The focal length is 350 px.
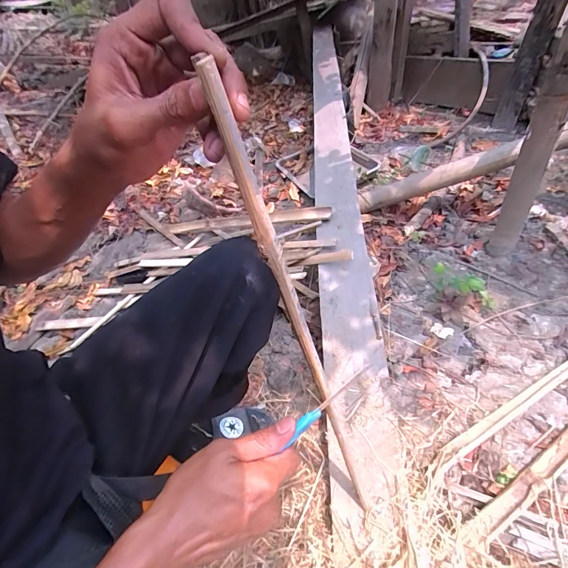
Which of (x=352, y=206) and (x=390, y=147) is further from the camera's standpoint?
(x=390, y=147)

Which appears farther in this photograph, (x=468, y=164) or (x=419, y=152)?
(x=419, y=152)

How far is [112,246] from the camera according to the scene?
1238 millimetres

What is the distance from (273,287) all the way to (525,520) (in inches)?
20.93

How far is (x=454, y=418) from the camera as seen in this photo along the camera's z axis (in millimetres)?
642

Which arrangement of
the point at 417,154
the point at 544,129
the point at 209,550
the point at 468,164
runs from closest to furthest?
the point at 209,550, the point at 544,129, the point at 468,164, the point at 417,154

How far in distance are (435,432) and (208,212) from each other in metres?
1.04

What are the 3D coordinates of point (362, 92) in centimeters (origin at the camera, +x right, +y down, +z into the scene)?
(41.1, -100.0, 182.2)

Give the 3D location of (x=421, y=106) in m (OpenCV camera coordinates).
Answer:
(0.688, -0.891, 1.751)

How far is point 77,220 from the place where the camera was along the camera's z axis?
29.5 cm

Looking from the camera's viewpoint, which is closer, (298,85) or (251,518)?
(251,518)

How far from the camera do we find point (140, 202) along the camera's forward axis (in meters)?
1.44

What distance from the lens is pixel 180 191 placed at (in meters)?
1.46

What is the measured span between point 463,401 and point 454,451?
13.8cm

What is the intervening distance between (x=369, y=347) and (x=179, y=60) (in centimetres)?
51.7

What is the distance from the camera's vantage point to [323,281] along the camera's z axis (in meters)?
0.74

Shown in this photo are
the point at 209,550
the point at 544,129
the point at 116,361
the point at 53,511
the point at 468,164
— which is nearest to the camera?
the point at 209,550

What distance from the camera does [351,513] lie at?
45.1cm

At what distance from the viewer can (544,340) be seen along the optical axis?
752mm

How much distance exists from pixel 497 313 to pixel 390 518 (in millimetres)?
577

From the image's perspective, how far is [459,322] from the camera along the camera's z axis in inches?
32.04

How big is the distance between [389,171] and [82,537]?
139.5 centimetres

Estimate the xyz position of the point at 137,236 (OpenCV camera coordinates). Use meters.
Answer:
(-0.532, -0.172, 1.266)
